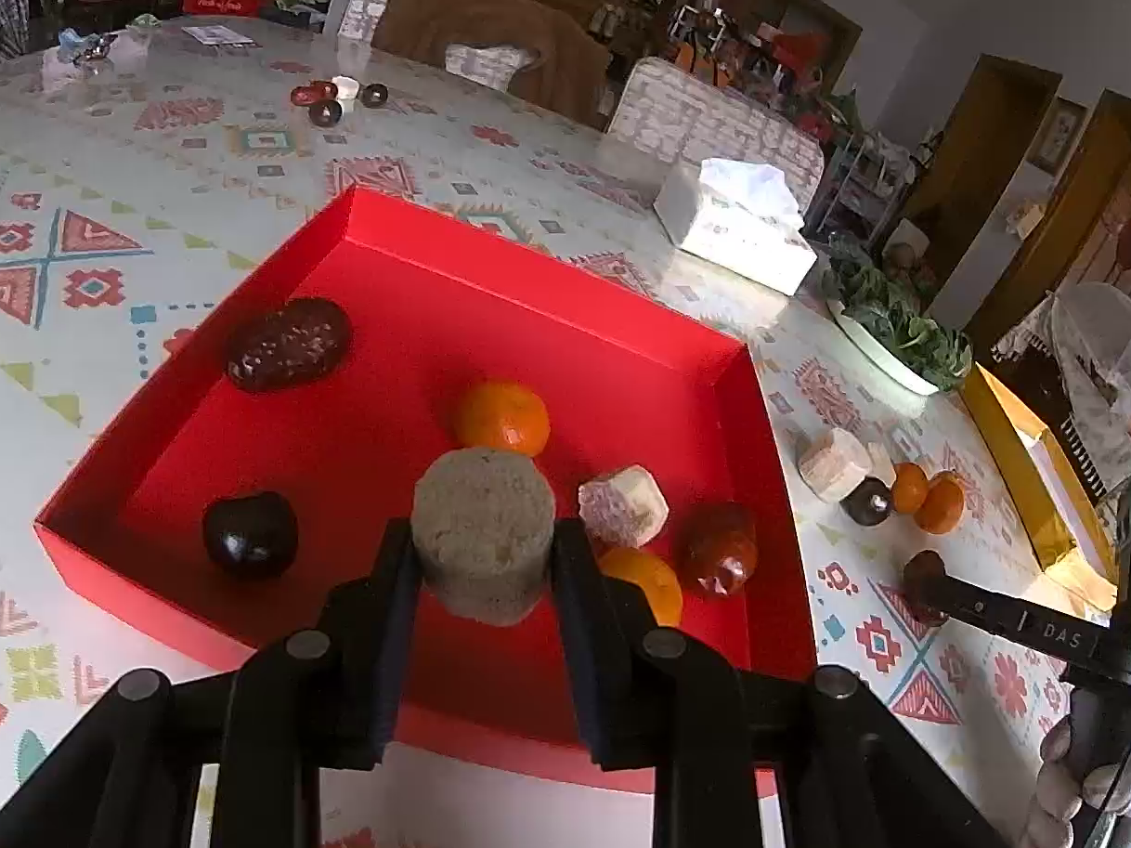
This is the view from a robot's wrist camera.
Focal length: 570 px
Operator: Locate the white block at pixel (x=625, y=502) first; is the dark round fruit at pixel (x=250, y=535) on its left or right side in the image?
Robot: left
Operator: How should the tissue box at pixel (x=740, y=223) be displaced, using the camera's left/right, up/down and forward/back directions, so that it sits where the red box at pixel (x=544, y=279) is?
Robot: left: 0.187 meters; down: 0.083 meters; back: 0.145 meters
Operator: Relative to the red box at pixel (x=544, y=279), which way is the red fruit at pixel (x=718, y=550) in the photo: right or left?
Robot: right
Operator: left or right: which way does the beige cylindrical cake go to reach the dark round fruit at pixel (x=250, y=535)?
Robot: left
